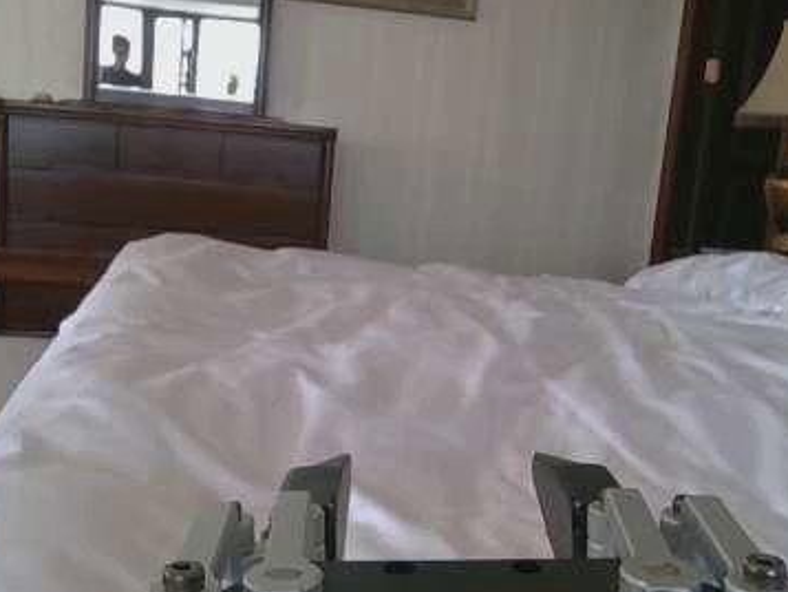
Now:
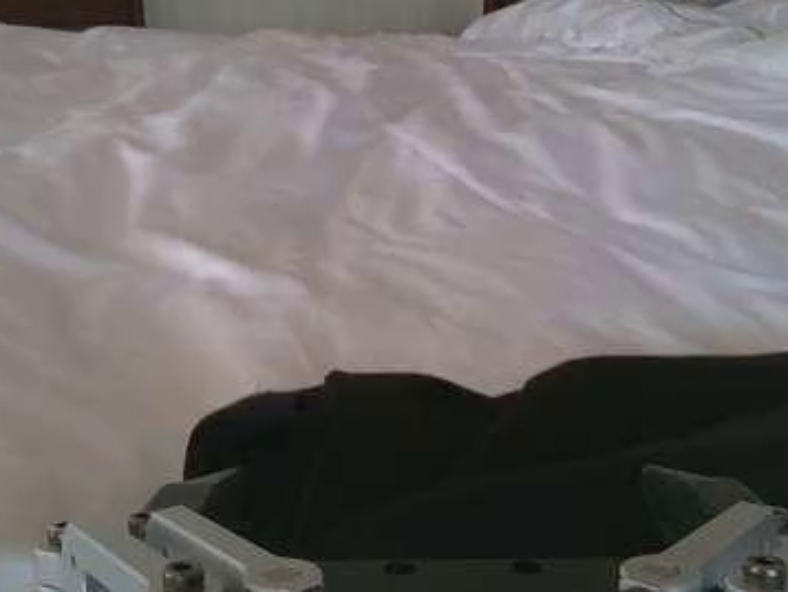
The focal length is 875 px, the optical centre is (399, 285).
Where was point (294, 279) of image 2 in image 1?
[444, 538]
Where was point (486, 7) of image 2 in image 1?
[653, 256]
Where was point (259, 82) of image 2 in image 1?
[428, 320]
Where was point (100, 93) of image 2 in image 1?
[284, 316]
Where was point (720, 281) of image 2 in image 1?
out of view
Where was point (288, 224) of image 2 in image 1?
[442, 474]
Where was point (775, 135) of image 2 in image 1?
out of view
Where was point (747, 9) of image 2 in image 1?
out of view
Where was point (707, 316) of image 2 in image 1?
out of view
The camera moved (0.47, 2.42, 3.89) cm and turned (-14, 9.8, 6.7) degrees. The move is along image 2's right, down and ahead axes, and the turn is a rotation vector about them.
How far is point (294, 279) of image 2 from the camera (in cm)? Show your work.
Same point in image 1: (444, 538)
Lens distortion: small
With the camera's turn undone = (444, 538) rotated by (14, -9.8, -6.7) degrees = (311, 320)
Shift in y = 320 - 279 = 41 px
Pixels from centre = 320 - 285 = 35 px
Depth = (focal length · move down - pixels from centre · move ahead) / shift = (875 · 2.42 - 35 · 3.89) / 41 = (2117.5 - 136.15) / 41 = 1981.35 / 41 = 48.3 cm
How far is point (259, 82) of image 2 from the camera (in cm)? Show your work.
Same point in image 1: (428, 320)
Lens distortion: small
With the camera's turn undone = (428, 320) rotated by (14, -9.8, -6.7) degrees = (267, 108)
Shift in y = 108 - 82 = 26 px
Pixels from centre = 108 - 285 = -177 px
Depth = (focal length · move down - pixels from centre · move ahead) / shift = (875 · 2.42 - (-177) · 3.89) / 26 = (2117.5 - (-688.53)) / 26 = 2806.03 / 26 = 107.9 cm
